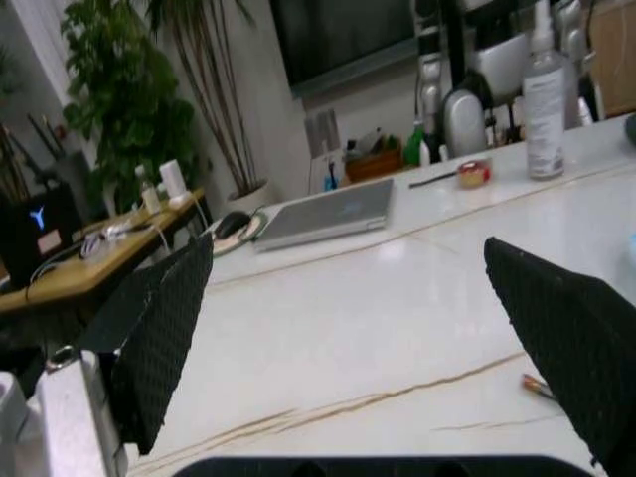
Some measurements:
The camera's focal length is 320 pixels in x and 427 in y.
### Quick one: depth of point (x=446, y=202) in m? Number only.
0.62

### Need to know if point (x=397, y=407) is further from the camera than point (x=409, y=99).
No

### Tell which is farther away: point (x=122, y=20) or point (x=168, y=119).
point (x=168, y=119)

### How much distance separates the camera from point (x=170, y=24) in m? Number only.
2.25

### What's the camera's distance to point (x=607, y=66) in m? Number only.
1.58

